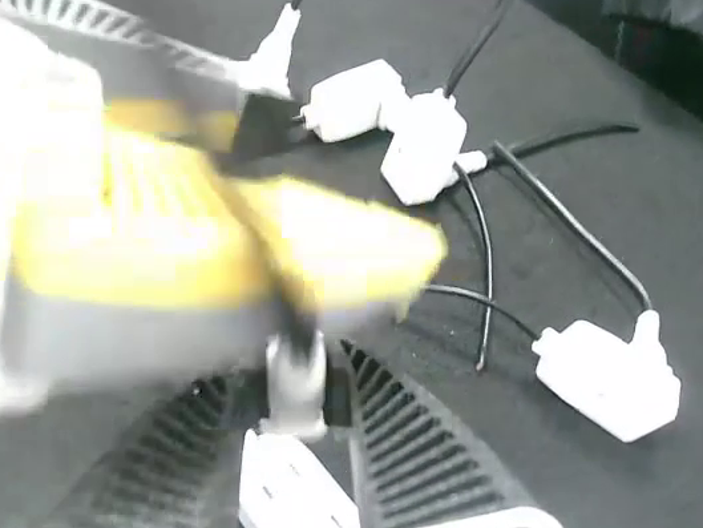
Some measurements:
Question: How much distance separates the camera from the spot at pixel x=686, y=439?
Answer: around 26.1cm

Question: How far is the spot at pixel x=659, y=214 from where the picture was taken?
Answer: around 34.9cm

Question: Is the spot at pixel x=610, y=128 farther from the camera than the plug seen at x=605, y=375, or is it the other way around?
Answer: the spot at pixel x=610, y=128

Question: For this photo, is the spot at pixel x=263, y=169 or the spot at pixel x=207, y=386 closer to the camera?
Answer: the spot at pixel x=207, y=386

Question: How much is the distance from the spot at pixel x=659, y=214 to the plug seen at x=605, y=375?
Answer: around 14.2cm

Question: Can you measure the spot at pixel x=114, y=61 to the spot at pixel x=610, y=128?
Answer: around 35.4cm

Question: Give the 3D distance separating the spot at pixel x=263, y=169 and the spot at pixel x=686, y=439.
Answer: around 23.4cm

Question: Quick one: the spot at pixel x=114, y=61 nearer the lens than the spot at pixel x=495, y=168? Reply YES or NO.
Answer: YES

